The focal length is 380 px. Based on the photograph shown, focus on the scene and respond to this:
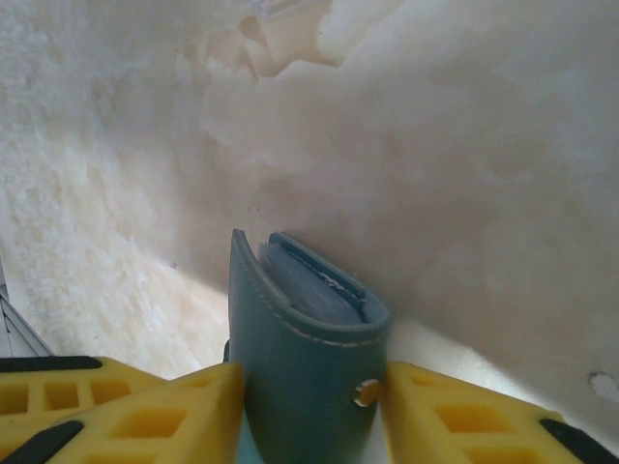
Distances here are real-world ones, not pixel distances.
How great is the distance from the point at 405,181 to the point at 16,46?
0.333 metres

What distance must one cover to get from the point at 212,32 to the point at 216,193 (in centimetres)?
6.2

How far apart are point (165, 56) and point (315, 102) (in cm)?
8.7

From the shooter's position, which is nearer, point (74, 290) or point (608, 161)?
point (608, 161)

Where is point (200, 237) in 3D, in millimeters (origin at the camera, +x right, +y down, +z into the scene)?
(-50, 1, 175)

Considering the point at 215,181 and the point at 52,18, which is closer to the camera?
the point at 215,181

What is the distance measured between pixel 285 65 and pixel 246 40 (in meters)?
0.021

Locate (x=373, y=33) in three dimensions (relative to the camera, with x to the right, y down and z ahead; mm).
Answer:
(17, -54, 101)

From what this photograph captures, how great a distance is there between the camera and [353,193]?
11.6 cm

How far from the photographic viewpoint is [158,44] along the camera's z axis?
6.54 inches

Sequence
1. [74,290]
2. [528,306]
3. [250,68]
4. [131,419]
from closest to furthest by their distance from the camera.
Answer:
[131,419] < [528,306] < [250,68] < [74,290]

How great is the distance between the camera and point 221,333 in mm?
181

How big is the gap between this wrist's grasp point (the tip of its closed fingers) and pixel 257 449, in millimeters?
22

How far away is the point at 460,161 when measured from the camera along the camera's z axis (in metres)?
0.093

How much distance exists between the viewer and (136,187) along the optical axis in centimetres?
20.6

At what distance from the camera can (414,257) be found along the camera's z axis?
107 mm

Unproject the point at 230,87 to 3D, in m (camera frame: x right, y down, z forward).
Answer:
(-0.029, -0.055, 0.141)

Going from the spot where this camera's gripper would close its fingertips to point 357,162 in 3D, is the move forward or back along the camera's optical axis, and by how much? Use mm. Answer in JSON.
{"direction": "forward", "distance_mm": 19}

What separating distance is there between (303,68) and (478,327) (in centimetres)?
9.1

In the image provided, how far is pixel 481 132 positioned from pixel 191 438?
8.6 cm

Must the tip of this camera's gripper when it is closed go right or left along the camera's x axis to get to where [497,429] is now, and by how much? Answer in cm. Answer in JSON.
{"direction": "right", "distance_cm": 3.2}

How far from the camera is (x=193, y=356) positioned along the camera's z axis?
20.3 centimetres

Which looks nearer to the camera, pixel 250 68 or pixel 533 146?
pixel 533 146

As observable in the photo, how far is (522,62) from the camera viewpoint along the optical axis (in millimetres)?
80

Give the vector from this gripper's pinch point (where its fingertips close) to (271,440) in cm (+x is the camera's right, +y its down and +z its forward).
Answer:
(-1.0, 1.3, -0.4)

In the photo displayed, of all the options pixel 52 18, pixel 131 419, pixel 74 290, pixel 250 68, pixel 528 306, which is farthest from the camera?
pixel 74 290

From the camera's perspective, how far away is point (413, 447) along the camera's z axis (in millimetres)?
66
